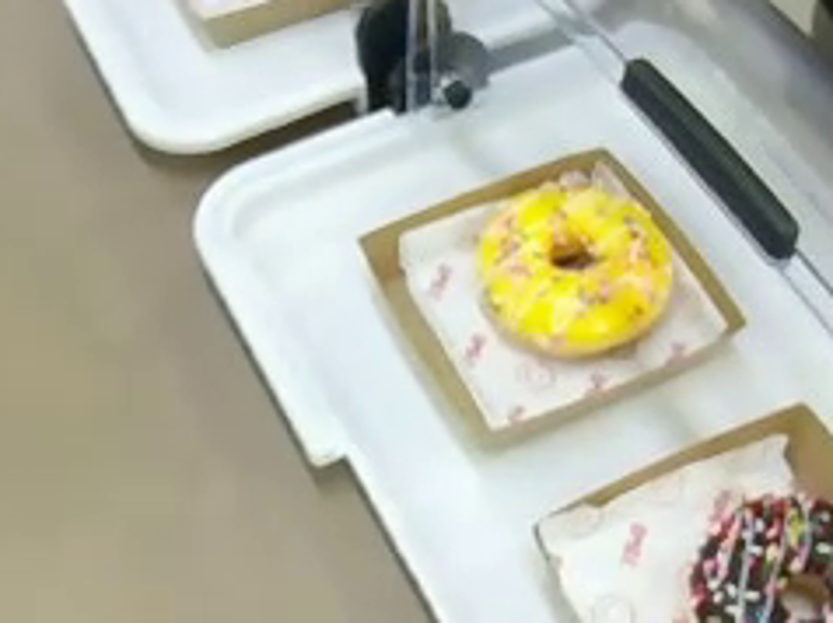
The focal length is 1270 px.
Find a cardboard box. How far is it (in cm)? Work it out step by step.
Pixel: (383, 246)
Endpoints: (419, 349), (683, 236)
Size in the image = sqrt((683 - 419)^2 + (349 - 236)^2) = 287 px
Real size ≈ 14.4 cm
Depth = focal length * real size / size in the image = 1270 * 14.4 / 287 = 63.7 cm
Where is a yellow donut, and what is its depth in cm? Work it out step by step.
Pixel: (579, 271)
Endpoints: (481, 269), (670, 269)
Size in the image = 670 - 481 = 189 px
Real size ≈ 9.1 cm
Depth = focal length * real size / size in the image = 1270 * 9.1 / 189 = 61.1 cm
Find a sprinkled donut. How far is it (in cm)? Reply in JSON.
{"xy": [803, 607], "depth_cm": 49.0}
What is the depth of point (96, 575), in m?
0.565
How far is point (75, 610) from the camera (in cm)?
55.6
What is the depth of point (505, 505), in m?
0.554
